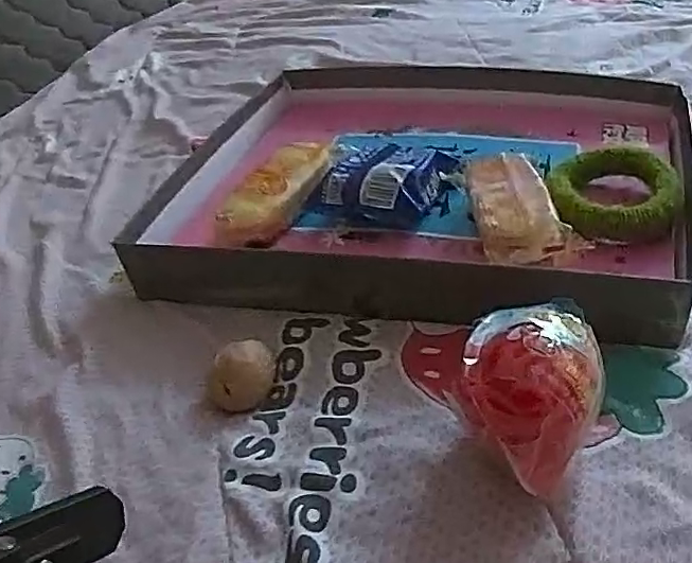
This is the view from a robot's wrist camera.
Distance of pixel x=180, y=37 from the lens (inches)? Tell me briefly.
About 30.9 in from the camera.
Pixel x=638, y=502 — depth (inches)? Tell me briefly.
Roughly 7.7 in.
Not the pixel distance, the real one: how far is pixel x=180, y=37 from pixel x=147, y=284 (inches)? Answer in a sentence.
They're about 21.1 in apart.
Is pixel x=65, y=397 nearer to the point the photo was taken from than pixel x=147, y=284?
yes
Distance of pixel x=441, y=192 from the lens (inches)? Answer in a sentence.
It's about 14.8 in away.
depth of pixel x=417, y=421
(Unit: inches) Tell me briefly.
Depth: 9.9 in.
